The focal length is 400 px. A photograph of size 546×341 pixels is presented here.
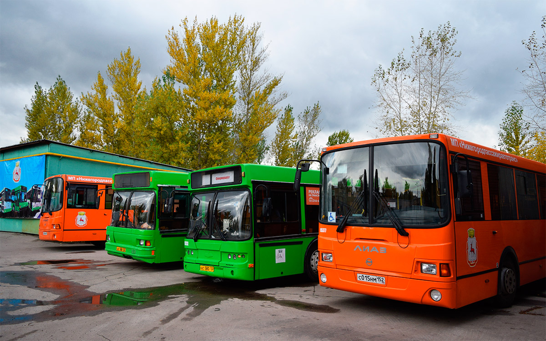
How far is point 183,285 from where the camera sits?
31.3ft

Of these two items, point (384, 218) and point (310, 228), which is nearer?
point (384, 218)

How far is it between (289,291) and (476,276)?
401cm

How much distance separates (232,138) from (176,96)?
4.93 metres

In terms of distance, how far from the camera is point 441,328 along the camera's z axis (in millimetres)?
6059

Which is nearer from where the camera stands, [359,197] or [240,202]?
[359,197]

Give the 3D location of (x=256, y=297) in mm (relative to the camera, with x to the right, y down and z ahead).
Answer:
(-341, 2676, 8336)

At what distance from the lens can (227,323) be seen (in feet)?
20.3

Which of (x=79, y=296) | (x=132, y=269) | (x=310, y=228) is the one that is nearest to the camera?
(x=79, y=296)

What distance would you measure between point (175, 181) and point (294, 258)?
15.2 feet

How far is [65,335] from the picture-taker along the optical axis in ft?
18.5

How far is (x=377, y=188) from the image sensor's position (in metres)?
6.46

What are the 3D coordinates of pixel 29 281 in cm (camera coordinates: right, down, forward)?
(-607, 278, 988)

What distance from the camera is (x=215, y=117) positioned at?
26.9m

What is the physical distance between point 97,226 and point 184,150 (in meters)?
10.1

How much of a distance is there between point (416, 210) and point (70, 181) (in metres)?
15.9

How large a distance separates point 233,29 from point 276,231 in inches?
869

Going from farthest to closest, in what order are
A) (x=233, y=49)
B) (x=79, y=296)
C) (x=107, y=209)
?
(x=233, y=49), (x=107, y=209), (x=79, y=296)

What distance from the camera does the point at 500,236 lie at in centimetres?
721

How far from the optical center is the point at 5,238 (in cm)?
2222

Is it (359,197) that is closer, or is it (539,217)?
(359,197)

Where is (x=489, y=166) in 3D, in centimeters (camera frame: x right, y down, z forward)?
(403, -7, 736)

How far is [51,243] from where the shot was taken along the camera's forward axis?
68.7ft
